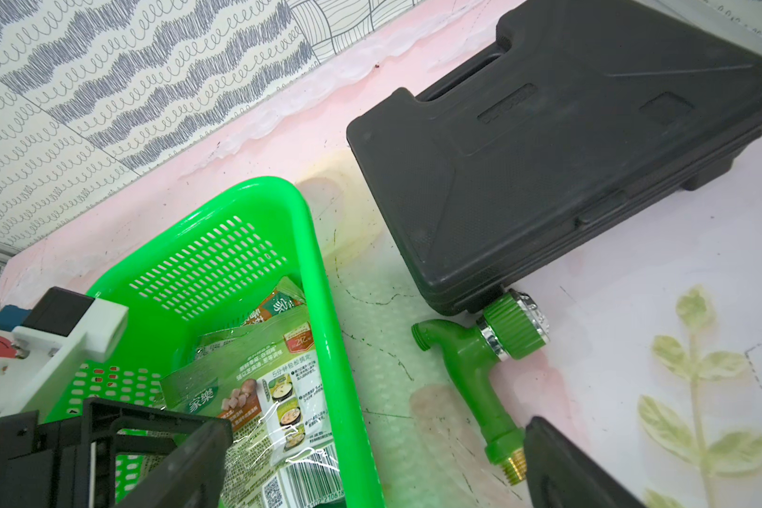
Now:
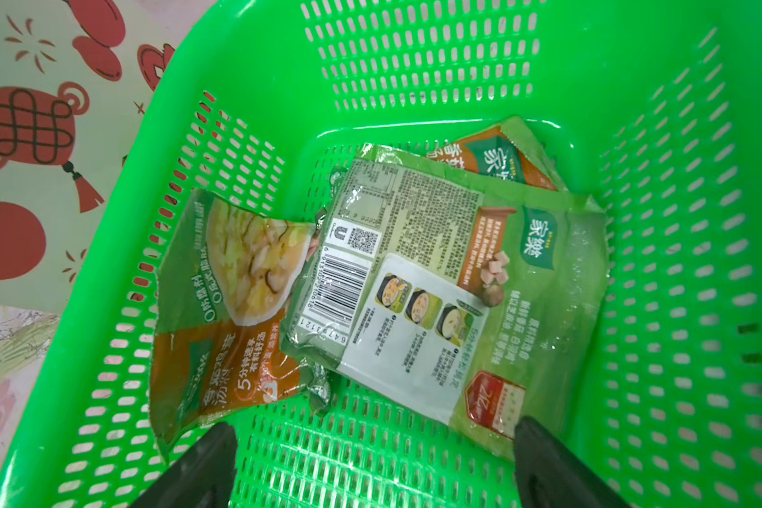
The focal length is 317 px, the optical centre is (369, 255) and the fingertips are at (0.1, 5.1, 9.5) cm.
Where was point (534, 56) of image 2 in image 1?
[271, 246]
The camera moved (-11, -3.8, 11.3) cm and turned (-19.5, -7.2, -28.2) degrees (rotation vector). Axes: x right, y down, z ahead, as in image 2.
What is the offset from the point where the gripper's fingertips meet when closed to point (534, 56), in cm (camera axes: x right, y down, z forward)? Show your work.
Same point in image 1: (271, 246)
Lens distortion: small
Corrected for the turn = (271, 246) rotated by (19.5, 7.2, 28.2) degrees = (349, 99)
Shift in x = 349 − 534 = -185 px
Pixels from centre = 349 − 369 = -20 px
Depth = (focal length × move right − pixels from centre × move ahead) ÷ shift = (317 × (-11) − (-20) × 11.3) ÷ (-185) = (-3487 − (-226)) ÷ (-185) = -3261 ÷ (-185) = 17.6 cm
Right of the camera ≈ 9.1 cm
Down from the camera ≈ -10.3 cm
Offset = (right, down, depth) − fingertips = (9.1, -10.3, 17.6) − (0.1, 5.1, 9.5) = (9.0, -15.4, 8.1) cm
Between the fingers? no
